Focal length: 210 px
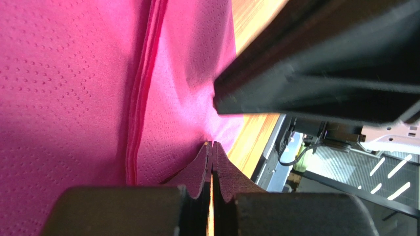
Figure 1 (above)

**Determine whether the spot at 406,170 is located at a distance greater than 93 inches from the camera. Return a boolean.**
true

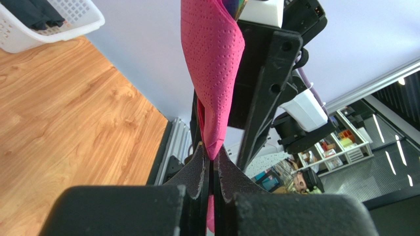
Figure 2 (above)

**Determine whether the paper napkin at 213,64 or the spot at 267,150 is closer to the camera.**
the paper napkin at 213,64

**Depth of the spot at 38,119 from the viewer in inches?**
roughly 15.9 inches

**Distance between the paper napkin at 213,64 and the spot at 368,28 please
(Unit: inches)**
roughly 30.1 inches

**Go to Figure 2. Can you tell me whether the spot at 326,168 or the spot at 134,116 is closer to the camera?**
the spot at 134,116

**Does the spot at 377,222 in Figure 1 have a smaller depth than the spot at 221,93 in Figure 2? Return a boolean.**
false

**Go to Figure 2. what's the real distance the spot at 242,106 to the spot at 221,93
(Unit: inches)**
roughly 3.5 inches

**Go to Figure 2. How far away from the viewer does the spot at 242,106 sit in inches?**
roughly 8.0 inches

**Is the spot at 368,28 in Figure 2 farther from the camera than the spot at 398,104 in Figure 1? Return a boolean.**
true

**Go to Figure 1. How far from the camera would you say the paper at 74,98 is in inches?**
roughly 2.7 inches

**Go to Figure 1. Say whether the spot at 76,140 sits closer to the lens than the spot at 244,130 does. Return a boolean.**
true

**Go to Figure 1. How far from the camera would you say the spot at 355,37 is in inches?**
roughly 2.5 inches

